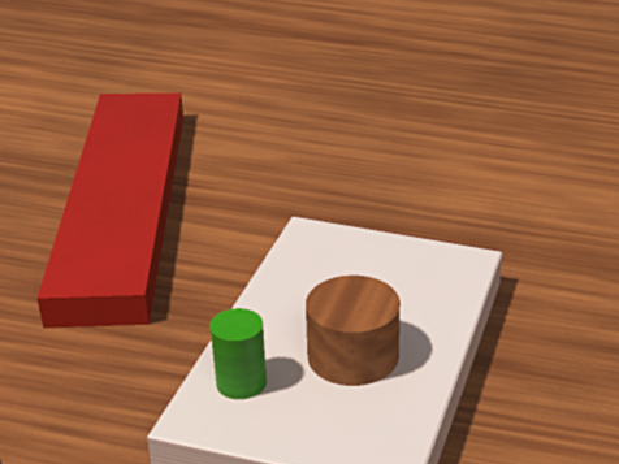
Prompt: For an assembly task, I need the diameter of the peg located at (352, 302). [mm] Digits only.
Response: 21

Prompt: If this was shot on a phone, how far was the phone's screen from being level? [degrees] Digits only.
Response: 56

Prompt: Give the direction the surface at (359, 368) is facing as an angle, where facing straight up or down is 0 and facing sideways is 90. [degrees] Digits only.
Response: 90

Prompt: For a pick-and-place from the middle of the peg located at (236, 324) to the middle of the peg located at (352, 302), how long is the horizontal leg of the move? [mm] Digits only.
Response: 26

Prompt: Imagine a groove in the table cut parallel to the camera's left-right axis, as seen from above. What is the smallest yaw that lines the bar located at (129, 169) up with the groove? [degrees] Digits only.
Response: 89

